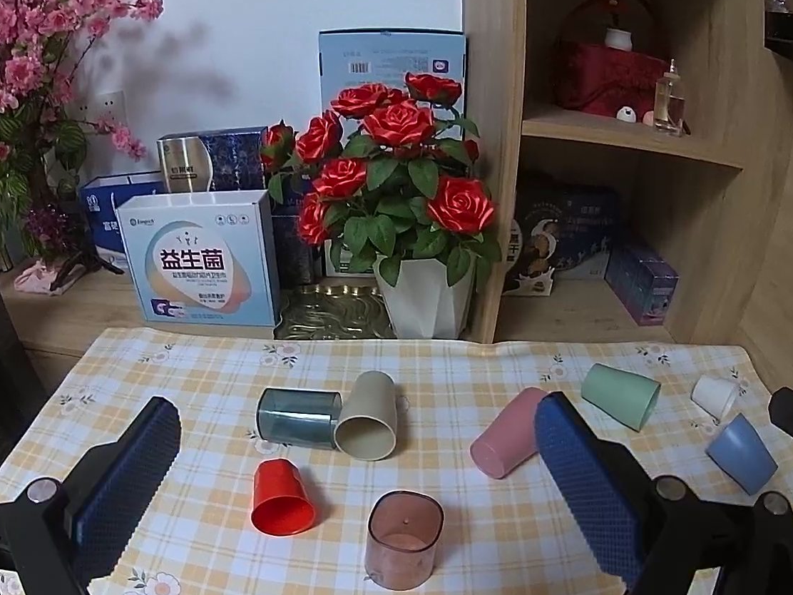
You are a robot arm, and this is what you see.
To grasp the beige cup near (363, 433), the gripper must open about 66 millimeters.
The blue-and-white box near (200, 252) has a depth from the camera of 727 millimeters.
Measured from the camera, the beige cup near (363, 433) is 518 millimeters away.
